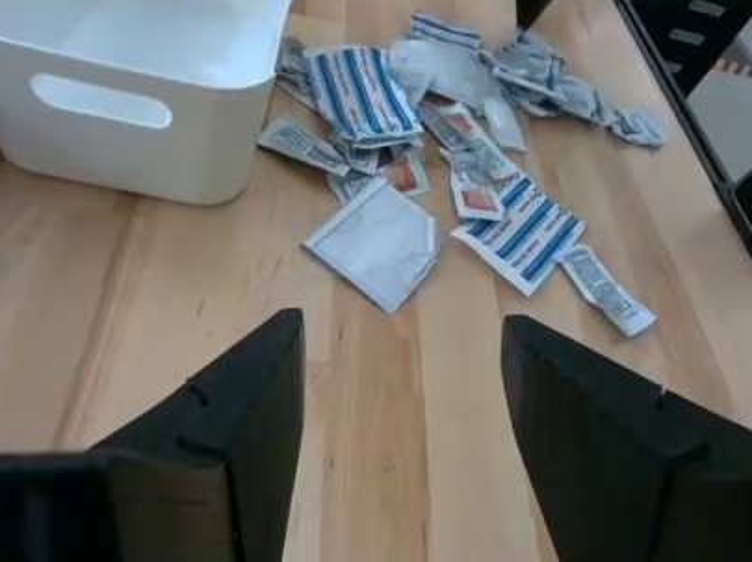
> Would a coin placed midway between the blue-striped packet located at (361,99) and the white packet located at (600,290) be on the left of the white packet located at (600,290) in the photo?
yes
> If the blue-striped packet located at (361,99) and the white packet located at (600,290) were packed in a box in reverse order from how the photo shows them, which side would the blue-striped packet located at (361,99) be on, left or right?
right
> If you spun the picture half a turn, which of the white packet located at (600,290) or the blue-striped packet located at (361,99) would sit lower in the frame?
the blue-striped packet
